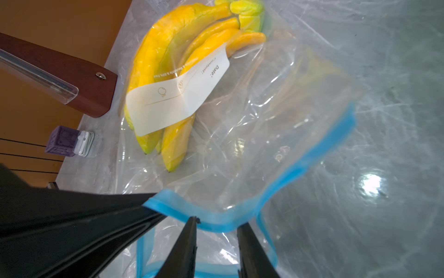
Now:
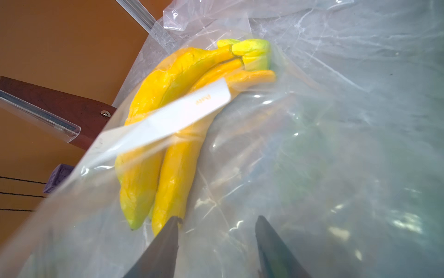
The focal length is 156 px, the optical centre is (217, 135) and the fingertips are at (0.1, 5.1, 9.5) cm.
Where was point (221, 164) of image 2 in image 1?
[220, 114]
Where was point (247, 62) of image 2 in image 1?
[243, 21]
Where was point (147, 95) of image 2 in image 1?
[152, 46]
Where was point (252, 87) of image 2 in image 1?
[246, 46]
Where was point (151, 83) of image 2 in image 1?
[154, 35]
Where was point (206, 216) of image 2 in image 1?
[207, 151]
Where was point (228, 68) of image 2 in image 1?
[226, 26]
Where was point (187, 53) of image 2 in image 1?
[189, 7]
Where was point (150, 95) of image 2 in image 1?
[155, 46]
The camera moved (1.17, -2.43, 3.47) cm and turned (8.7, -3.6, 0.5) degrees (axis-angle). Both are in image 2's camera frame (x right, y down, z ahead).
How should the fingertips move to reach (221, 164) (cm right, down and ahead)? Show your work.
In image 1: (220, 114)
Lens distortion: small, but non-square pixels can throw off triangulation
Estimated depth ≈ 16.5 cm
Right of the camera ≈ 0.5 cm
Down from the camera ≈ 2.9 cm
Offset = (right, down, depth) - fingertips = (0.5, 2.9, 16.5) - (0.1, 5.1, 9.5) = (0.4, -2.2, 7.0) cm
Between the fingers? no
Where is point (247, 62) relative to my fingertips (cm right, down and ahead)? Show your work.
In image 1: (243, 21)
Lens distortion: small
Corrected for the turn = (243, 21) rotated by (-8.7, 3.6, -0.5) degrees = (250, 53)
Parallax in y = 53 - 62 = -9 px, too small to triangulate
Estimated depth ≈ 16.4 cm
Right of the camera ≈ 3.2 cm
Down from the camera ≈ -7.2 cm
Offset = (right, down, depth) - fingertips = (3.2, -7.2, 16.4) - (0.1, 5.1, 9.5) = (3.1, -12.3, 6.9) cm
Between the fingers? no
